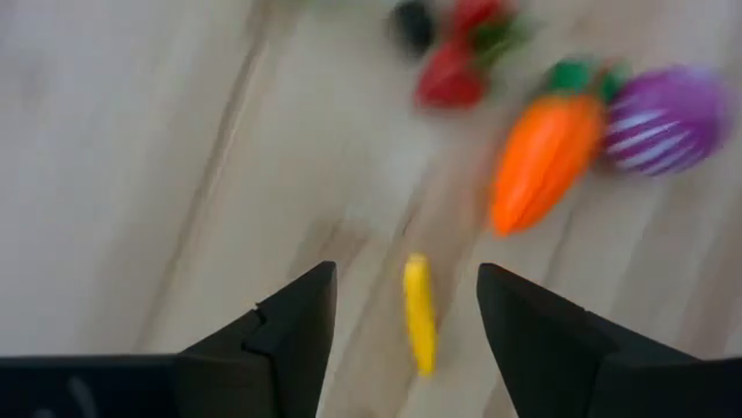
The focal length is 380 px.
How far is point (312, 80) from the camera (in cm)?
18.6
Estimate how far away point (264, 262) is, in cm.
18.1
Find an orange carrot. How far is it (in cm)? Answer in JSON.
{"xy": [540, 177], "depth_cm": 16.1}
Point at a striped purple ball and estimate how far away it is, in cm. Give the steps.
Pixel: (667, 105)
Endpoints: (661, 173), (674, 67)
Size in the image = √((674 − 661)² + (173 − 67)²) = 107 px
Actual size ≈ 4.8 cm
Depth = focal length × actual size / size in the image = 380 × 4.8 / 107 = 17.0 cm
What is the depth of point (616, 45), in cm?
22.4
